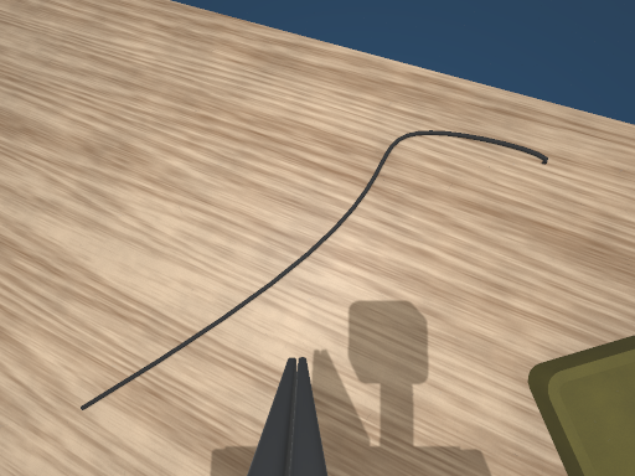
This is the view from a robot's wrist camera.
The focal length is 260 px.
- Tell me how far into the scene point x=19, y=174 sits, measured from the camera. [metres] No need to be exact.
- 0.25m
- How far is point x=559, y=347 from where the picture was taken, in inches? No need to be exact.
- 7in
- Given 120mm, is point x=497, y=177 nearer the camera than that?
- no
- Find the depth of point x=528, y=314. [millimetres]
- 189mm
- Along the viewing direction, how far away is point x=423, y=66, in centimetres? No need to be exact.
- 109cm
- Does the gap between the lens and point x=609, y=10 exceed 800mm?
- yes
